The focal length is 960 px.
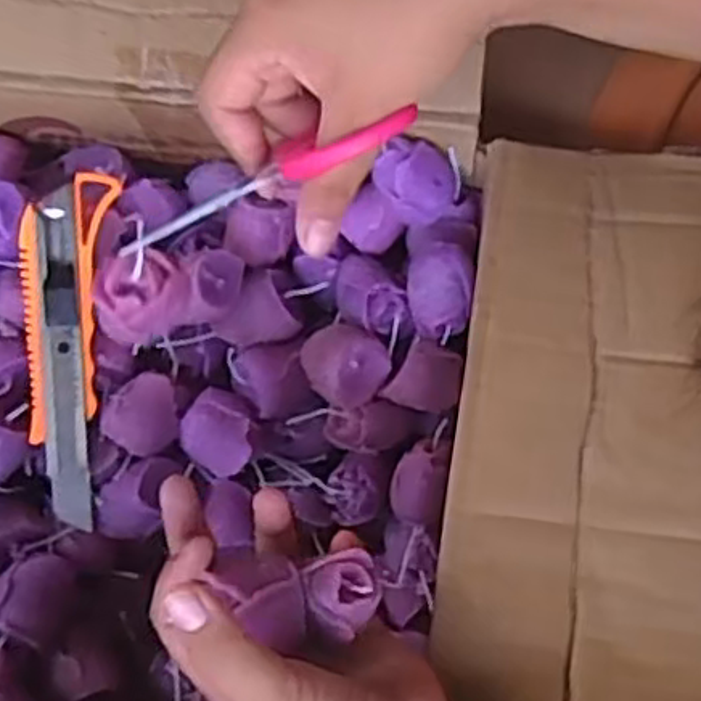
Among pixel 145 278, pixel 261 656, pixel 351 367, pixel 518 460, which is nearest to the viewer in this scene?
pixel 261 656

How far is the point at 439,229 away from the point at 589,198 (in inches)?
3.04

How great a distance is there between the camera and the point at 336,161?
0.337m

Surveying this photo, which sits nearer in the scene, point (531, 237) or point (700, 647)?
point (700, 647)

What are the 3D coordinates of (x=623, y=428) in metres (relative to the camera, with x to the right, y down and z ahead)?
(0.120, 0.034, 0.411)

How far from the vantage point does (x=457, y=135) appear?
455mm

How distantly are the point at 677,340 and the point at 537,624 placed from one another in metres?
0.139

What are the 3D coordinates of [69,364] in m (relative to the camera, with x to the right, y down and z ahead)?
(-0.135, 0.007, 0.485)

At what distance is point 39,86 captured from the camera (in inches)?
19.42

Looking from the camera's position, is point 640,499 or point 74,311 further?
point 74,311

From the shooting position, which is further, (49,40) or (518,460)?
(49,40)

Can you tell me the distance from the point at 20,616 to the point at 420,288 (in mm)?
239

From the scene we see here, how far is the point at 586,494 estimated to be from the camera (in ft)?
1.338

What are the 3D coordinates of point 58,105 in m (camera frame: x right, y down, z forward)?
(-0.145, -0.123, 0.504)

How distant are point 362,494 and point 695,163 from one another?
23.3 centimetres

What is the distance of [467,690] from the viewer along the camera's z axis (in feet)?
1.278

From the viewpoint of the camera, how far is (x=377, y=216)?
0.486 metres

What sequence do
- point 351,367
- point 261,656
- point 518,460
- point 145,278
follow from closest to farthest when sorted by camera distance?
point 261,656
point 145,278
point 518,460
point 351,367

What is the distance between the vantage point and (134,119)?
506mm

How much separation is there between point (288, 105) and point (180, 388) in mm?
186

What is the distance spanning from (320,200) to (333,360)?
13.2cm

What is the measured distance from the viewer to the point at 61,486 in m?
0.494

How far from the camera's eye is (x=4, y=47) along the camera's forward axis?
1.601ft
